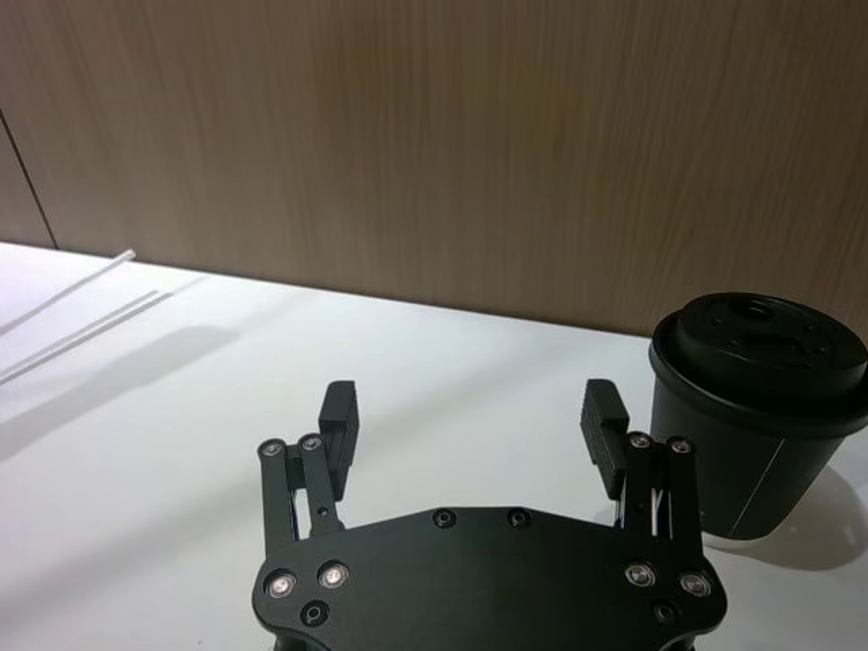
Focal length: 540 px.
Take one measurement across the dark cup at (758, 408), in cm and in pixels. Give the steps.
True span ≈ 11.2 cm
Edge pixels: (758, 294), (758, 537)
Apparent span = 537 - 294 = 243 px
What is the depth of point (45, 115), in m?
0.501
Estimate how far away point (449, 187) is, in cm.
40.6
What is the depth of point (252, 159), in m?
0.450
